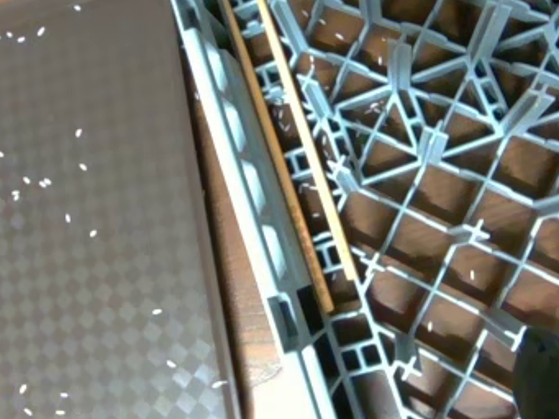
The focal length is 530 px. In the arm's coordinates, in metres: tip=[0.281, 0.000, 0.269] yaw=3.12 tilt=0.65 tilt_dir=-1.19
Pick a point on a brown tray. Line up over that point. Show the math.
Brown tray: at (43, 208)
Spot straight below the gripper: (358, 298)
Offset right in the picture ≈ -0.252 m
Offset up in the picture ≈ 0.065 m
Picture right, in the arm's axes = (cos(yaw), sin(yaw)) = (cos(3.12), sin(3.12)) = (-1.000, 0.022)
Picture up, in the arm's axes = (-sin(yaw), cos(yaw)) = (-0.022, -1.000)
Move = offset right × picture right + offset up × picture up = -0.252 × (-1.000, 0.022) + 0.065 × (-0.022, -1.000) = (0.251, -0.071) m
Goal = tip + move = (0.281, 0.000) + (0.251, -0.071) = (0.532, -0.071) m
Distance to move = √(0.251² + (-0.071)²) = 0.261 m
Lined up before moving (within 0.02 m)? 0.261 ≥ 0.02, so no
